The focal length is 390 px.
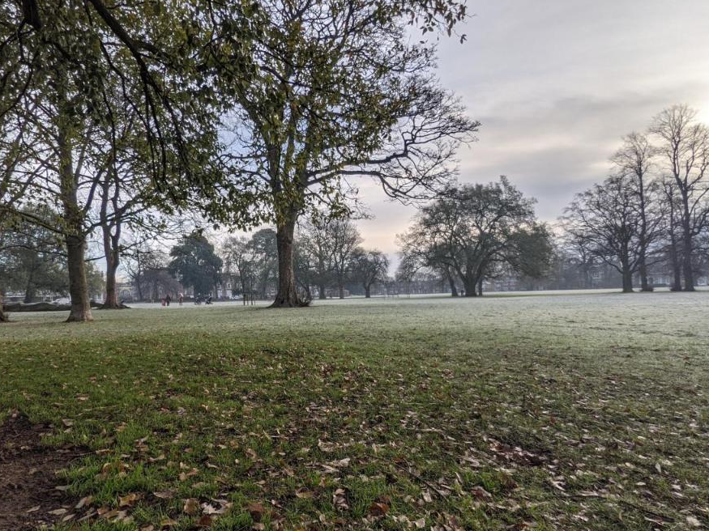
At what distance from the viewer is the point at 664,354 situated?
9.13 metres

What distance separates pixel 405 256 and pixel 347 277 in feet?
46.2

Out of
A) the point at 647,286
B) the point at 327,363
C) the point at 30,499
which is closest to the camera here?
the point at 30,499

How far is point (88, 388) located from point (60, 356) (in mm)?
2791

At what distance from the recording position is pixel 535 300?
33566 mm

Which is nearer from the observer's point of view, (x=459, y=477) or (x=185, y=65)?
(x=459, y=477)

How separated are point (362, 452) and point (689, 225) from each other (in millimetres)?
50595

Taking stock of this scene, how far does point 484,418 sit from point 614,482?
5.00 ft

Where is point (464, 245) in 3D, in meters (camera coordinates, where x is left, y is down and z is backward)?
(-12.27, -2.04, -47.23)

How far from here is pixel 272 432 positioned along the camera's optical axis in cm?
442

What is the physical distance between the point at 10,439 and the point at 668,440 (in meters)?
7.46

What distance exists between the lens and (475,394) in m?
6.13

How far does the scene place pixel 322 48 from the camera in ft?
26.1

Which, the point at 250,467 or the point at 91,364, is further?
the point at 91,364

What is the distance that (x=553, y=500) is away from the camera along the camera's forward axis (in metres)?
3.55

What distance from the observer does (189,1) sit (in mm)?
5409

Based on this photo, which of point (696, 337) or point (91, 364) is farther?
point (696, 337)

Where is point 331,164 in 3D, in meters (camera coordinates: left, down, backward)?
(0.60, -2.21, -8.84)

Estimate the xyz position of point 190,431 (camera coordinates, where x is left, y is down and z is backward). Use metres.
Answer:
(1.93, 1.96, -4.21)

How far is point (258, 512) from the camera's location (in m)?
2.88

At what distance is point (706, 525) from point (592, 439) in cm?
151

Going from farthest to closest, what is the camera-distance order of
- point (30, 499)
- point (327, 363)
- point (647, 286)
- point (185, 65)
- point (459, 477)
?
point (647, 286) → point (327, 363) → point (185, 65) → point (459, 477) → point (30, 499)

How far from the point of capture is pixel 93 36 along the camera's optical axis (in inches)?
216
